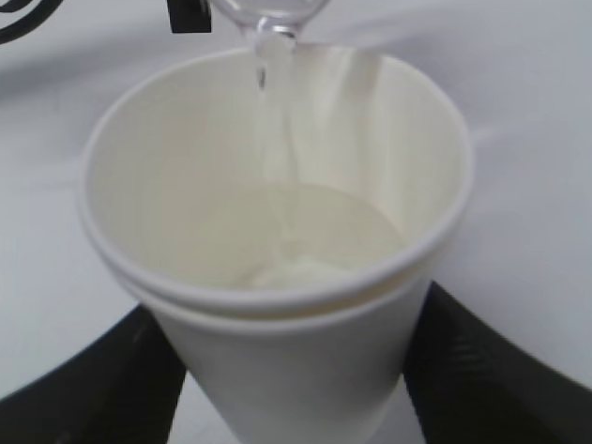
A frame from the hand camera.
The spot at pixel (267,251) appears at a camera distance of 15cm.
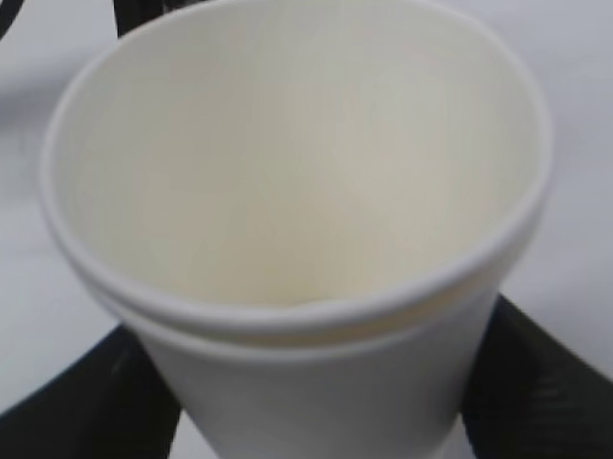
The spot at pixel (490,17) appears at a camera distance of 40cm.
